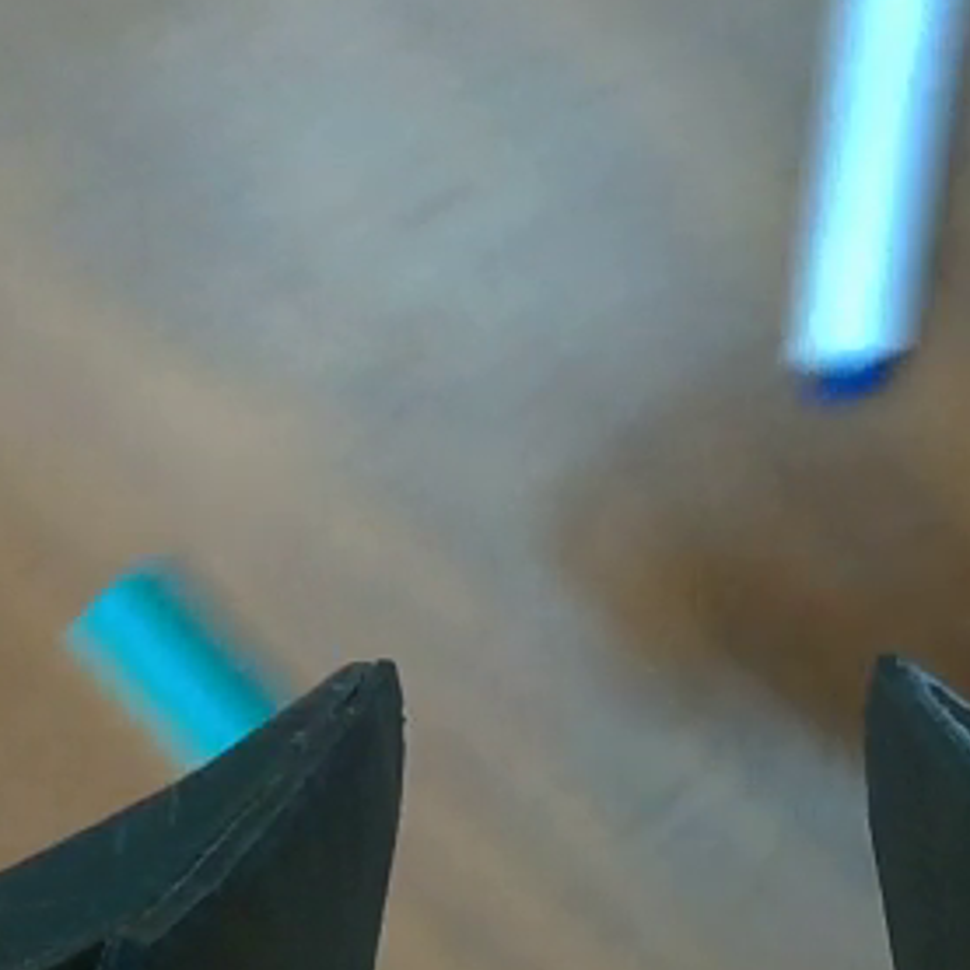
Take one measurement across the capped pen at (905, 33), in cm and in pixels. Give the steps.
True size: about 1.5 cm
Endpoints: (828, 23), (967, 41)
Apparent size = sqrt((967 - 828)^2 + (41 - 23)^2) = 140 px
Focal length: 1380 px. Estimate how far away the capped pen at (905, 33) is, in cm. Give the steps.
Distance from the camera = focal length * true size / apparent size = 1380 * 1.5 / 140 = 14.8 cm
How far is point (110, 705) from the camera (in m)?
0.205
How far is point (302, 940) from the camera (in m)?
0.107
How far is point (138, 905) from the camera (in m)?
0.082
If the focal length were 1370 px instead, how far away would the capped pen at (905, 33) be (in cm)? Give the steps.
Distance from the camera = focal length * true size / apparent size = 1370 * 1.5 / 140 = 14.7 cm
